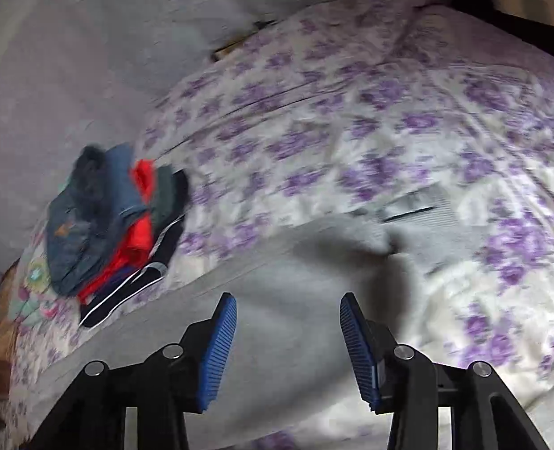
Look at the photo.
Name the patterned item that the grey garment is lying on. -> a purple-flowered bed cover
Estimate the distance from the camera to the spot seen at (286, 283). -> 239 mm
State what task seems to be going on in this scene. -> folding laundry on a bed
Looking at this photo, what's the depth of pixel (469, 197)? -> 193 mm
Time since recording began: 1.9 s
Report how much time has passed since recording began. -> 1.9 s
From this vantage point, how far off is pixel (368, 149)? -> 288 mm
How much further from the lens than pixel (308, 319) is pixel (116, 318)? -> 127 mm
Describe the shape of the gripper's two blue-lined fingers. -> They are long and flat, narrowing toward their tips.
